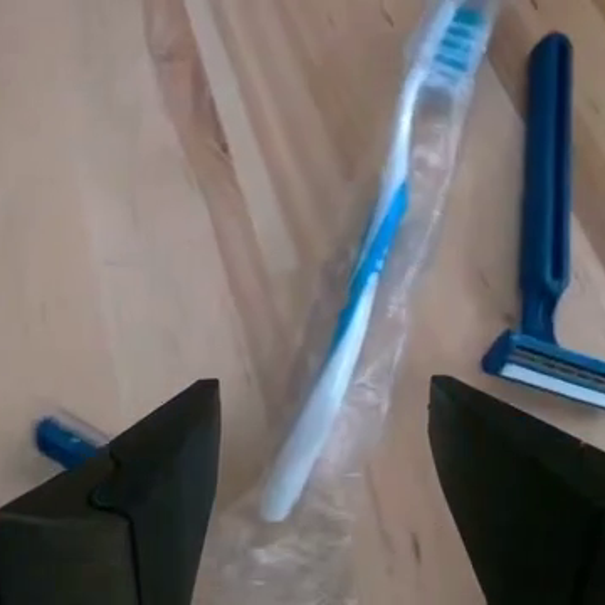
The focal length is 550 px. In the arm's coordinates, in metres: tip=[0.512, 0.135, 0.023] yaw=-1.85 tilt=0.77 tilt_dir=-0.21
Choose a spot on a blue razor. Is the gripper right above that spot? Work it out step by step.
Blue razor: pixel (526, 358)
Going straight down, the gripper lands at: (333, 417)
Error right in the picture ≈ 0.045 m
Error up in the picture ≈ 0.012 m
Picture right, in the arm's axes = (cos(yaw), sin(yaw)) = (cos(-1.85), sin(-1.85)) = (-0.276, -0.961)
Picture up, in the arm's axes = (-sin(yaw), cos(yaw)) = (0.961, -0.276)
Move = error right * picture right + error up * picture up = 0.045 * (-0.276, -0.961) + 0.012 * (0.961, -0.276) = (-0.001, -0.047) m
Target = tip + move = (0.512, 0.135) + (-0.001, -0.047) = (0.511, 0.088) m
Length of the move = sqrt((-0.001)^2 + (-0.047)^2) = 0.047 m
Lined up (within 0.02 m)? 0.047 >= 0.02, so no
